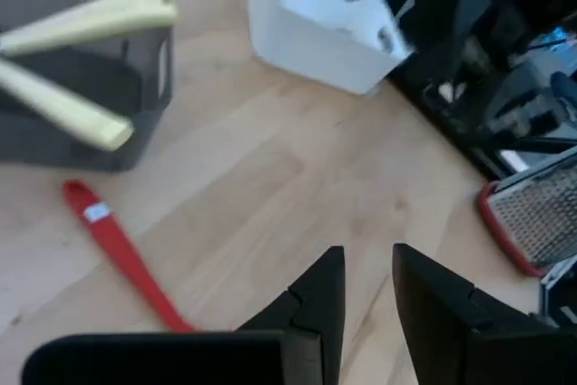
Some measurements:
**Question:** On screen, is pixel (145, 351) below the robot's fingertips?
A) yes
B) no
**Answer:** A

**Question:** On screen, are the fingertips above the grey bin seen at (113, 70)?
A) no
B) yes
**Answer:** A

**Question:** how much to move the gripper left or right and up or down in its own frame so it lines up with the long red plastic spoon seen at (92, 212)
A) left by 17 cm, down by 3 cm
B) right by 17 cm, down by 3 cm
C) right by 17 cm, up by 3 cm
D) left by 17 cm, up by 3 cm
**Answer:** A

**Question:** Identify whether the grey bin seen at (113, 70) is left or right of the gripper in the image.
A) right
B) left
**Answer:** B

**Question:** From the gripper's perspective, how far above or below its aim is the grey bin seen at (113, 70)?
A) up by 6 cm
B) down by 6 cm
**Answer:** A

